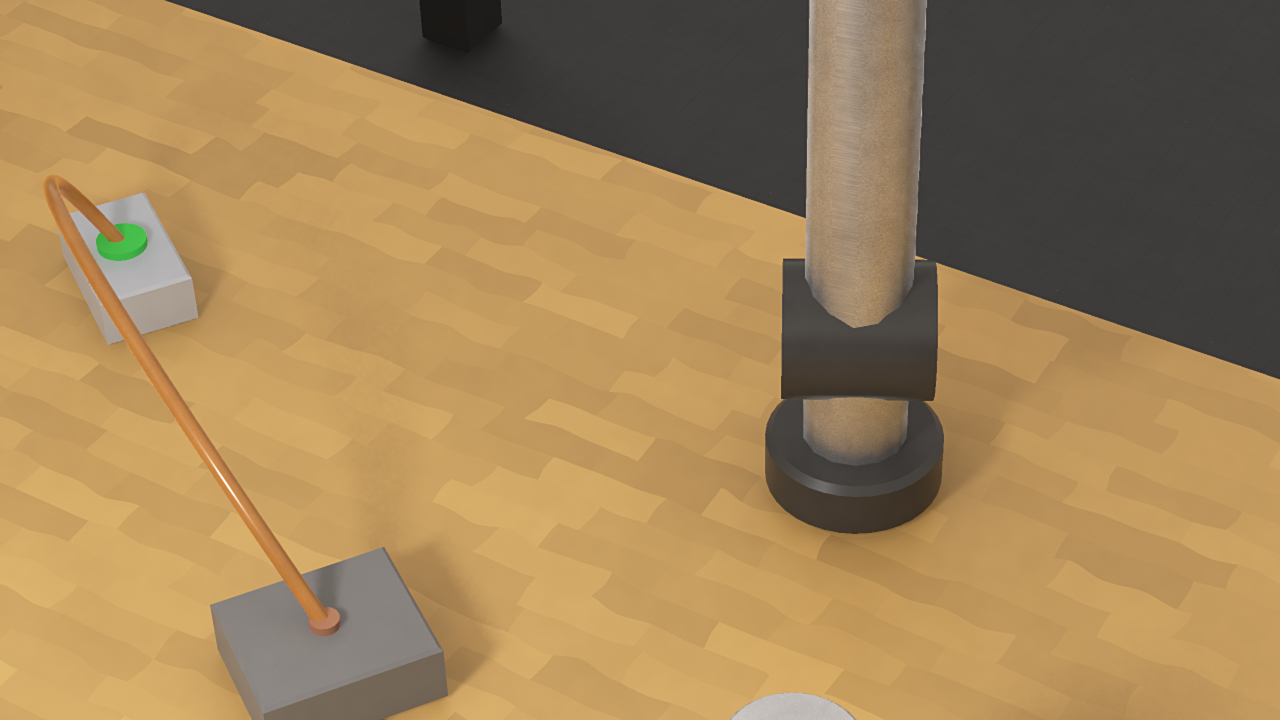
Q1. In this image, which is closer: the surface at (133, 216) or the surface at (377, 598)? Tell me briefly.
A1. Should be the surface at (377, 598).

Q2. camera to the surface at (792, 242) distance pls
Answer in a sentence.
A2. I'd say 1.70 meters.

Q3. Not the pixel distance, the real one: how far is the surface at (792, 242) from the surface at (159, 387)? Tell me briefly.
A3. Best guess: 0.45 meters.

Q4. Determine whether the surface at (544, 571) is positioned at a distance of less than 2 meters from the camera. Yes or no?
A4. Yes

